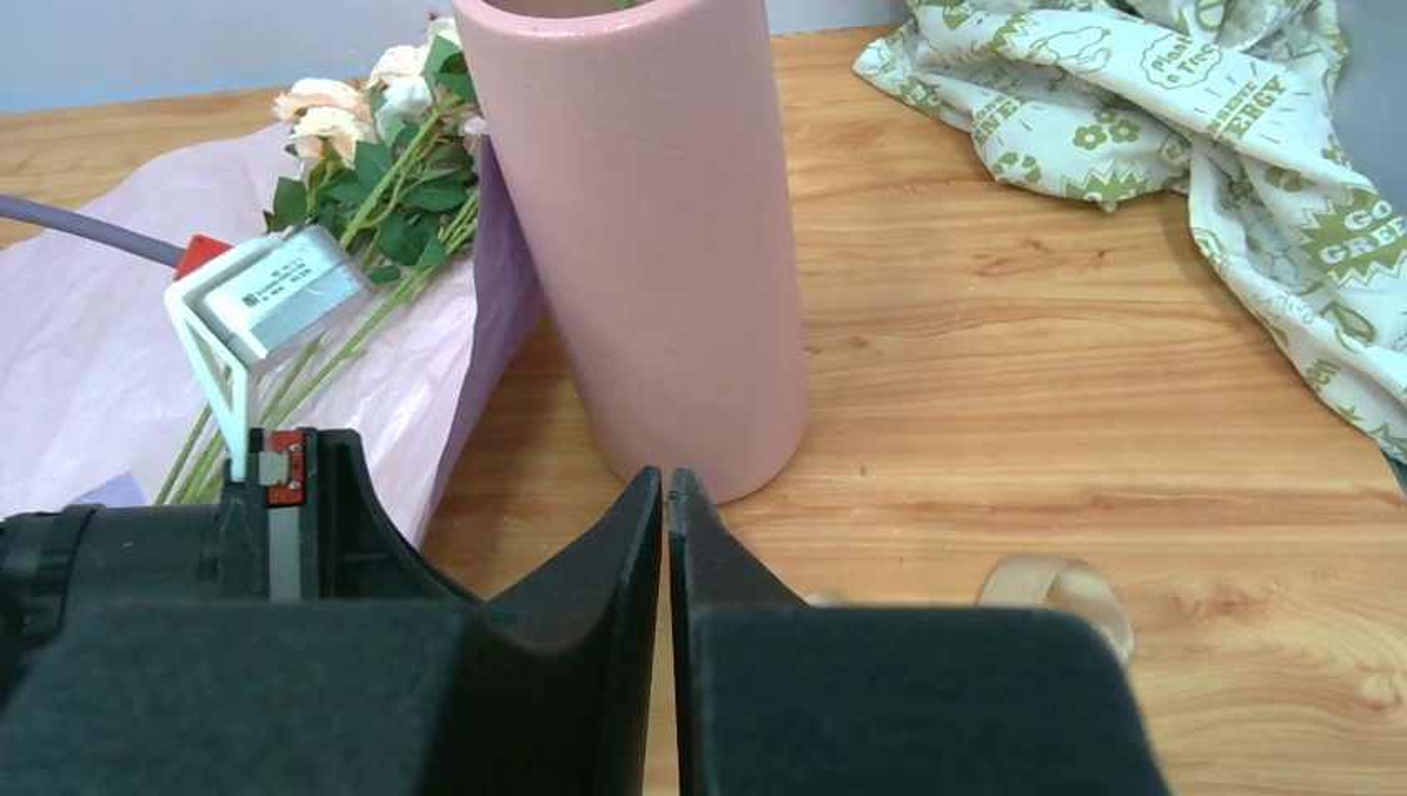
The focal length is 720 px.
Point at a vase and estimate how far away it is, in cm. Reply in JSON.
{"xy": [647, 231], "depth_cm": 24.3}
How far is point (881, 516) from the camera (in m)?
0.386
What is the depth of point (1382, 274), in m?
0.372
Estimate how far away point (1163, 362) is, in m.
0.414
